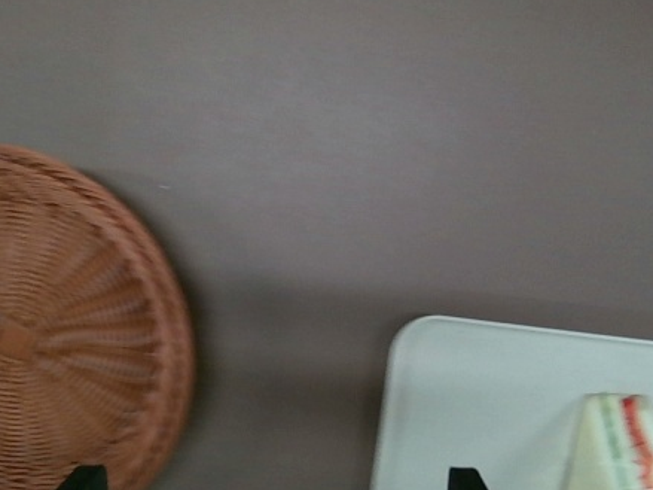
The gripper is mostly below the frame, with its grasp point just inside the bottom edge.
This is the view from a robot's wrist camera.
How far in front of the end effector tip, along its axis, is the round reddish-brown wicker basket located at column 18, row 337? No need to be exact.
11in
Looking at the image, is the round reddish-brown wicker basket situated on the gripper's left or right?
Left
